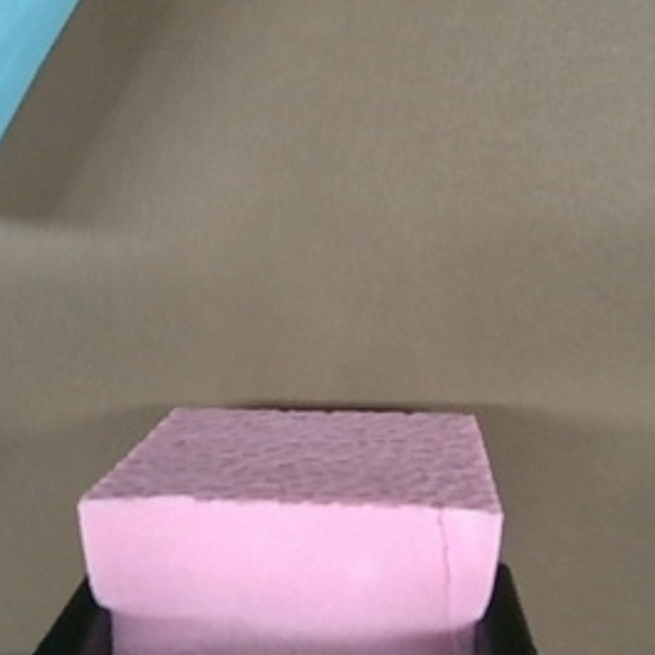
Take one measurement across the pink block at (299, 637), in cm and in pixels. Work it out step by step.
Actual span ≈ 5.1 cm
Edges: (114, 637), (470, 637)
Span in the image = 470 - 114 = 356 px
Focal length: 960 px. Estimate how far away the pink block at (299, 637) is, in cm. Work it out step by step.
Depth = focal length * actual span / span in the image = 960 * 5.1 / 356 = 13.8 cm
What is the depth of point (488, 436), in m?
0.210
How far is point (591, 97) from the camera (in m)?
0.203
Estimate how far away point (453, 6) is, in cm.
20.3
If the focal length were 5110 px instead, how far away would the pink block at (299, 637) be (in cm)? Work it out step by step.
Depth = focal length * actual span / span in the image = 5110 * 5.1 / 356 = 73.2 cm
